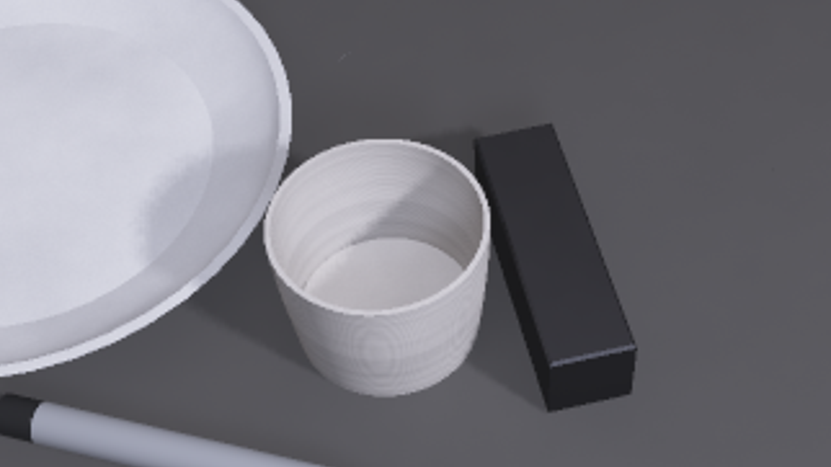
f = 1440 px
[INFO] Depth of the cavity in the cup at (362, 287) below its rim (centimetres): 3.6 centimeters
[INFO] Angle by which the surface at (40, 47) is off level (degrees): 0 deg
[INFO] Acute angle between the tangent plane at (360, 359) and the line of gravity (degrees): 5 deg
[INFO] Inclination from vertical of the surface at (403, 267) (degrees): 90 deg
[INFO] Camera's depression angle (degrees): 51 deg
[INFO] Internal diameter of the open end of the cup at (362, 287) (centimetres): 5.4 centimeters
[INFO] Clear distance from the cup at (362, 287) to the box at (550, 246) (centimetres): 0.7 centimeters
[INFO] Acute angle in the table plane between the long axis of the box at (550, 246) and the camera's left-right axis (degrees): 77 deg
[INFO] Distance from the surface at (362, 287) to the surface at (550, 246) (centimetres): 5.4 centimeters
